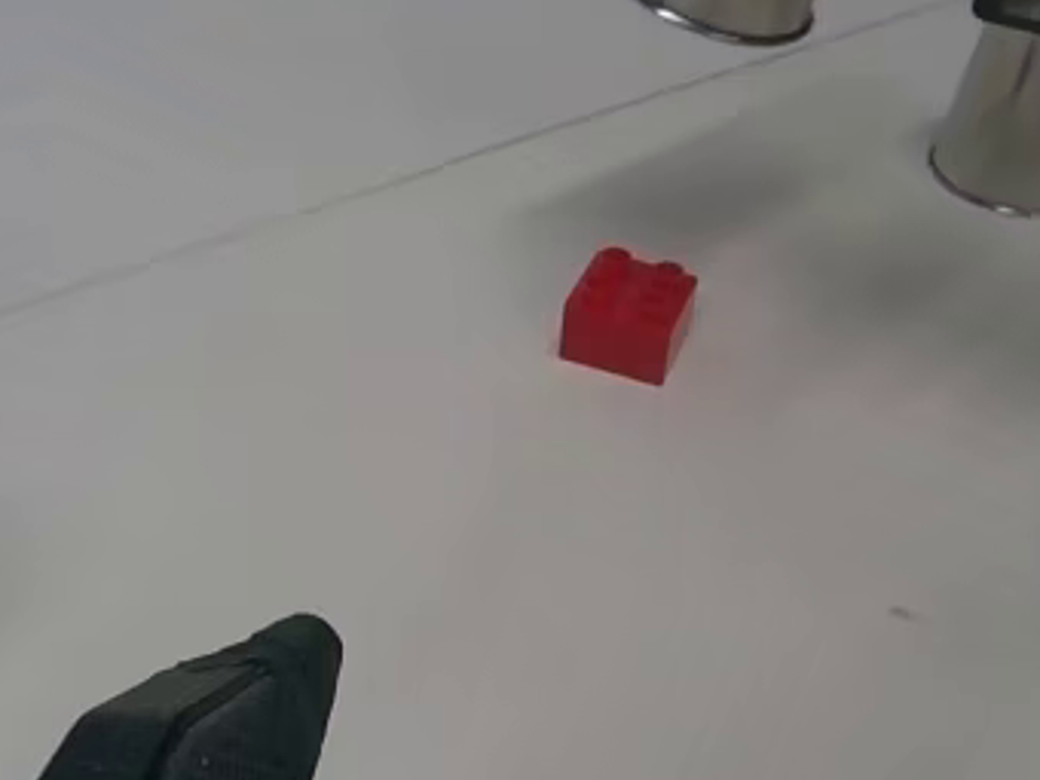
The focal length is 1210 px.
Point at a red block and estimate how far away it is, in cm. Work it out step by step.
Pixel: (625, 313)
Edges: (566, 297), (686, 331)
Span in pixels = √((686 - 566)² + (331 - 297)²) = 125 px
Real span ≈ 3.4 cm
Distance from the camera = focal length × real span / span in pixels = 1210 × 3.4 / 125 = 32.9 cm
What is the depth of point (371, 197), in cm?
38.2
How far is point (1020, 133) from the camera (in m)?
0.41
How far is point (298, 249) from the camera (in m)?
0.36
